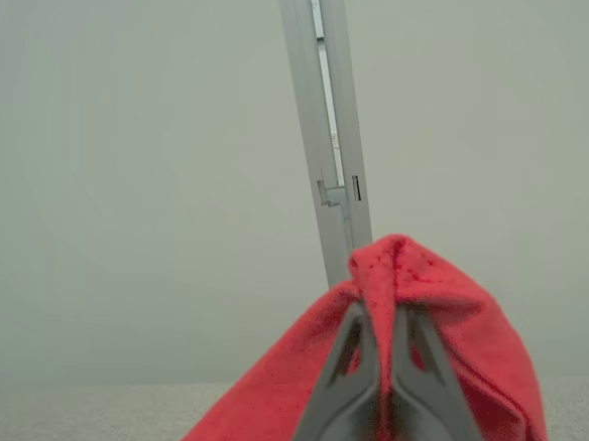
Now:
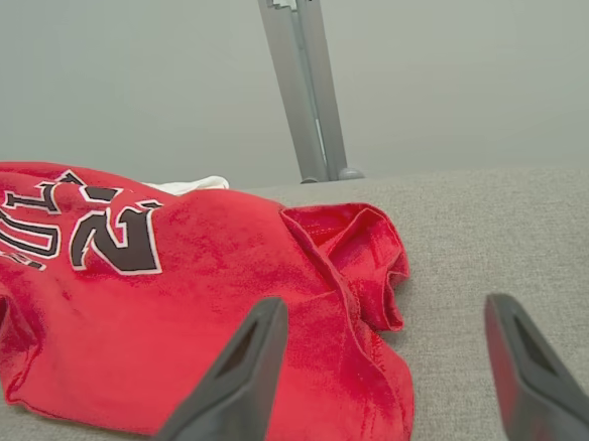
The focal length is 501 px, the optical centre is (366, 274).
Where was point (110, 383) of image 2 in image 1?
out of view
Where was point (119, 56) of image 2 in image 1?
[183, 235]
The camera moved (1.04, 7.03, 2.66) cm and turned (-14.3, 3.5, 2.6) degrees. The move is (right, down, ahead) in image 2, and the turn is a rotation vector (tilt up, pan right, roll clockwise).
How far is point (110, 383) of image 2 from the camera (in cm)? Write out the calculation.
Match in image 1: out of view, so can't triangulate
Depth by eye ≈ 22.4 cm
